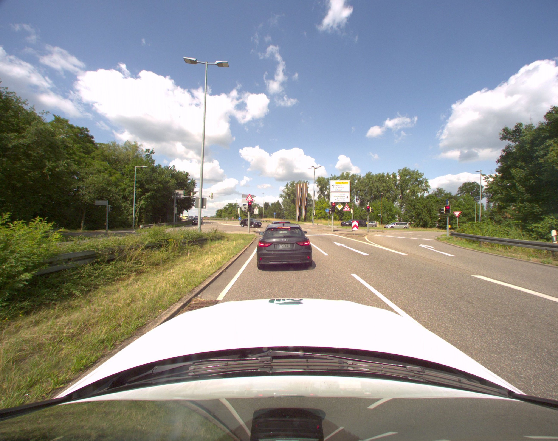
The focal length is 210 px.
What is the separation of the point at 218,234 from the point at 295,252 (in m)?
8.51

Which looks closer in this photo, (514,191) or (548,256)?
(548,256)

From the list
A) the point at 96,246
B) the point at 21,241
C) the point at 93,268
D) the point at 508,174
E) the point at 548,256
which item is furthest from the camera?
the point at 508,174

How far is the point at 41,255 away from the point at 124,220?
31.3 m

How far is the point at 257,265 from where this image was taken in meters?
6.11

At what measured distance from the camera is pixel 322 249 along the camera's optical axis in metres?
10.3

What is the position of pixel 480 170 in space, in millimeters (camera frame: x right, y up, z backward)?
(26186, 6454, -27703)

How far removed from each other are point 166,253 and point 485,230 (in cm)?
1731

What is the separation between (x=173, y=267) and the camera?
19.4ft

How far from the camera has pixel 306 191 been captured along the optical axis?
2528 inches

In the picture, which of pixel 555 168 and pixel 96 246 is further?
pixel 555 168

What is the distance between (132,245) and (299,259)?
14.9ft

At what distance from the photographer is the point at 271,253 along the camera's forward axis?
6145 millimetres

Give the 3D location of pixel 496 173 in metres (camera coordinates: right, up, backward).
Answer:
(31.85, 6.67, -31.06)

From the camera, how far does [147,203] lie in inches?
1251

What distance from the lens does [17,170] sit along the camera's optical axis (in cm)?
1351

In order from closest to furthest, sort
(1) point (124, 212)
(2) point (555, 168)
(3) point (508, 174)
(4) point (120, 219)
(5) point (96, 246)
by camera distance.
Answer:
1. (5) point (96, 246)
2. (2) point (555, 168)
3. (3) point (508, 174)
4. (4) point (120, 219)
5. (1) point (124, 212)

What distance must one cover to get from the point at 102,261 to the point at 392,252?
10205mm

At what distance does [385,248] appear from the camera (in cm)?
1065

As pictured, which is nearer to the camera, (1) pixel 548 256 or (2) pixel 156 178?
(1) pixel 548 256

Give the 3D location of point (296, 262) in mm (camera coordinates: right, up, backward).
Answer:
(410, -1264, -6190)

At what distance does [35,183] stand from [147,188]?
46.4 ft

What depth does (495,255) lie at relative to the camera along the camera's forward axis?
9.66 metres
